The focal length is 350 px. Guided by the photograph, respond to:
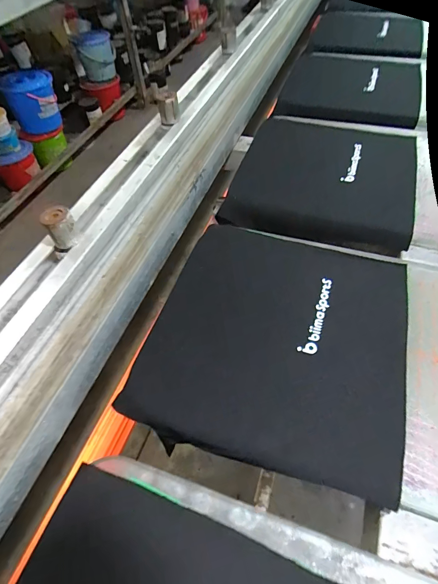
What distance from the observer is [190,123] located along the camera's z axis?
0.448m

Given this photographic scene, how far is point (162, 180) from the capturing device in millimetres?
398

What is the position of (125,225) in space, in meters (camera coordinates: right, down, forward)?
(-0.095, -0.068, 0.351)

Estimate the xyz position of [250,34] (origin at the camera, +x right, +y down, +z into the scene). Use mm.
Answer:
(53, -439, 592)

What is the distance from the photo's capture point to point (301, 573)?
0.186 m

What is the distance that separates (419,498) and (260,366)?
12.2cm

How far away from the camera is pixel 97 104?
187.9 cm

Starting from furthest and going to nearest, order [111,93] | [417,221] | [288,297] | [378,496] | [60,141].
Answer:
[111,93] > [60,141] > [417,221] > [288,297] > [378,496]

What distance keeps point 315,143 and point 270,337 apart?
0.827ft

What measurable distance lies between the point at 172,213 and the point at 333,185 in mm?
176

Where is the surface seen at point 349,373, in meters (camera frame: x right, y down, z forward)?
(0.095, 0.059, 0.252)

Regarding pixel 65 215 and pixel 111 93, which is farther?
pixel 111 93

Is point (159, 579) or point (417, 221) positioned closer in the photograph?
point (159, 579)

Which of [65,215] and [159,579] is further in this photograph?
[65,215]

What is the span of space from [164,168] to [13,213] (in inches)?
49.25

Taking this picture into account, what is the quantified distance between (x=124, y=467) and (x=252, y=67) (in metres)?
0.601

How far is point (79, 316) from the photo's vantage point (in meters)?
0.298

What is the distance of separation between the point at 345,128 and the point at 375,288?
0.738ft

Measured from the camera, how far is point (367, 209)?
0.350 metres

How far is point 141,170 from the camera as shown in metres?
0.371

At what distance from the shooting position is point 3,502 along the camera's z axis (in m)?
0.229

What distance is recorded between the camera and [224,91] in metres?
0.512

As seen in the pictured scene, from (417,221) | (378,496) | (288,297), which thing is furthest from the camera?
(417,221)
